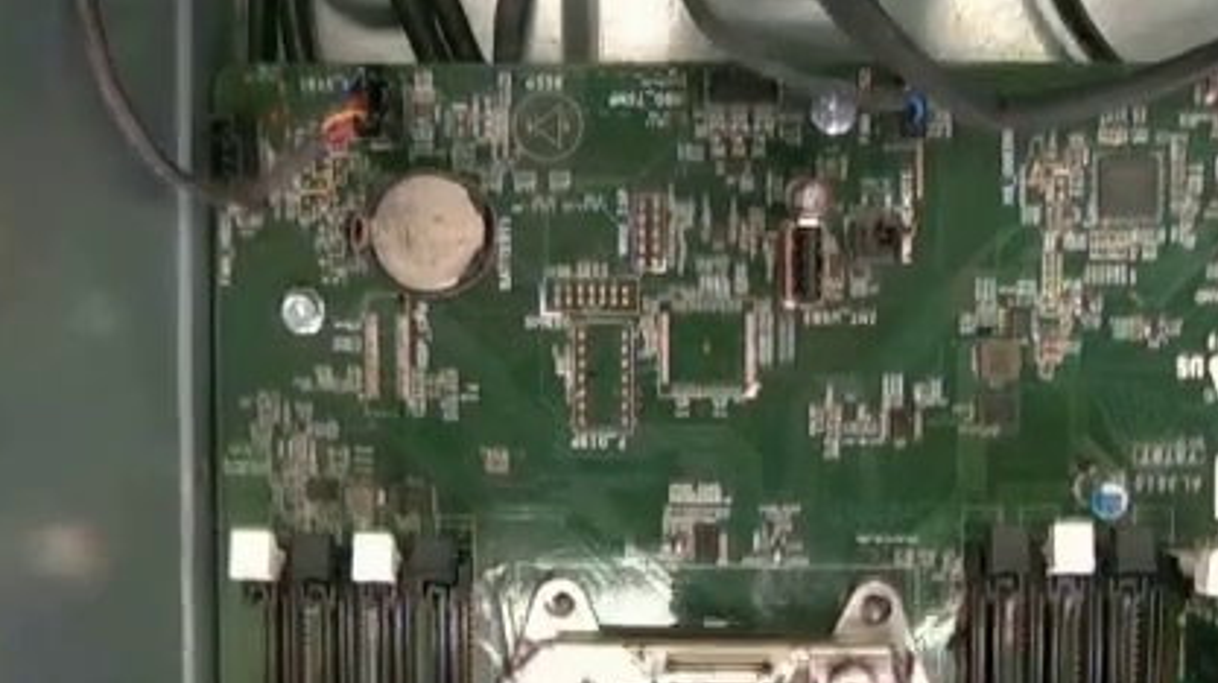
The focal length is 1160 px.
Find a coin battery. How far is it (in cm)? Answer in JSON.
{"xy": [427, 229], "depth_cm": 20.0}
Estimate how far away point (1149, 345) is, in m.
0.203
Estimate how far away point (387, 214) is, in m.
0.201
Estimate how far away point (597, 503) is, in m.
0.206
